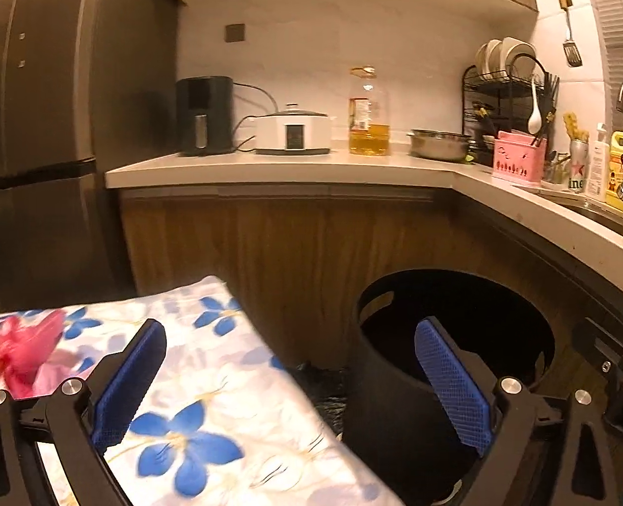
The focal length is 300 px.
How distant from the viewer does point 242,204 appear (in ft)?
2.572

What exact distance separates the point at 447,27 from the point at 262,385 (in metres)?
1.576

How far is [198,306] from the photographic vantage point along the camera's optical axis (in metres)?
0.432

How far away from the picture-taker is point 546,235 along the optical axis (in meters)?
0.387

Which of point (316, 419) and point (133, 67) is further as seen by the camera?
point (133, 67)

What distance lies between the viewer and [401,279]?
14.83 inches

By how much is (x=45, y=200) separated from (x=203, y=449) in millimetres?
845

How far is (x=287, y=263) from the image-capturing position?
851 mm

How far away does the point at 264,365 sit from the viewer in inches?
12.95

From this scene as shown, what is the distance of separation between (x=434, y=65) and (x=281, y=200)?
1.027 m

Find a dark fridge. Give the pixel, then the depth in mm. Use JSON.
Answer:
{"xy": [42, 115], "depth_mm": 515}

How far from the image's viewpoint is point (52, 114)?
0.520m

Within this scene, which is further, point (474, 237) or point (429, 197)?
point (429, 197)

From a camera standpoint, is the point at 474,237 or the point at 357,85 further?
the point at 357,85

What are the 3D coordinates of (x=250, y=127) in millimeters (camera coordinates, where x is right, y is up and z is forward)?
(-242, 509, 1140)

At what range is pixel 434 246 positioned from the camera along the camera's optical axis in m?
0.848

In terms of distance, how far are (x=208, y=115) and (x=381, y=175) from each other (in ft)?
2.158

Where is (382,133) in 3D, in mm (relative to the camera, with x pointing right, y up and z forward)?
(265, 435, 1034)
